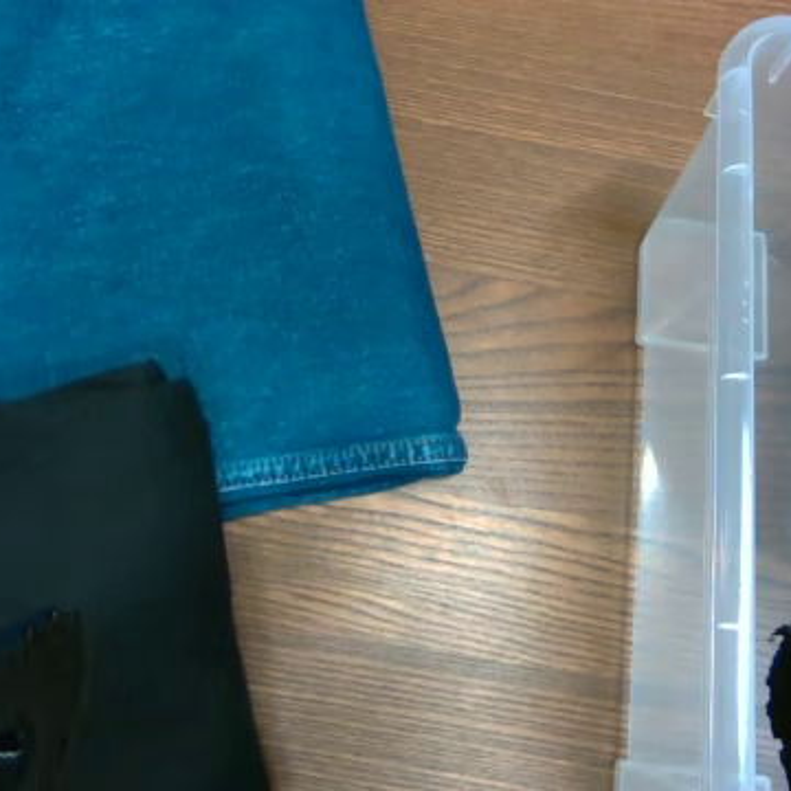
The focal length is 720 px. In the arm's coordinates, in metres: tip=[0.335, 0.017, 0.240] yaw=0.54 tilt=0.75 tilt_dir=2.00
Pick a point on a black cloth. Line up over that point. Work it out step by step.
Black cloth: pixel (14, 508)
Spot straight below the gripper: (365, 621)
Error right in the picture ≈ -0.131 m
Error up in the picture ≈ 0.039 m
Picture right, in the arm's axes = (cos(yaw), sin(yaw)) = (cos(0.54), sin(0.54)) = (0.858, 0.514)
Picture up, in the arm's axes = (-sin(yaw), cos(yaw)) = (-0.514, 0.858)
Move = error right × picture right + error up × picture up = -0.131 × (0.858, 0.514) + 0.039 × (-0.514, 0.858) = (-0.132, -0.034) m
New position = tip + move = (0.335, 0.017) + (-0.132, -0.034) = (0.203, -0.017) m
Distance to move = √((-0.132)² + (-0.034)²) = 0.136 m
Lined up already (within 0.02 m)? 0.136 ≥ 0.02, so no
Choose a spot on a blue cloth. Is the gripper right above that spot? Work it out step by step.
Blue cloth: pixel (154, 190)
Spot straight below the gripper: (365, 621)
Error right in the picture ≈ -0.103 m
Error up in the picture ≈ 0.186 m
Picture right, in the arm's axes = (cos(yaw), sin(yaw)) = (cos(0.54), sin(0.54)) = (0.858, 0.514)
Picture up, in the arm's axes = (-sin(yaw), cos(yaw)) = (-0.514, 0.858)
Move = error right × picture right + error up × picture up = -0.103 × (0.858, 0.514) + 0.186 × (-0.514, 0.858) = (-0.184, 0.107) m
New position = tip + move = (0.335, 0.017) + (-0.184, 0.107) = (0.151, 0.124) m
Distance to move = √((-0.184)² + 0.107²) = 0.213 m
Lined up (within 0.02 m)? 0.213 ≥ 0.02, so no
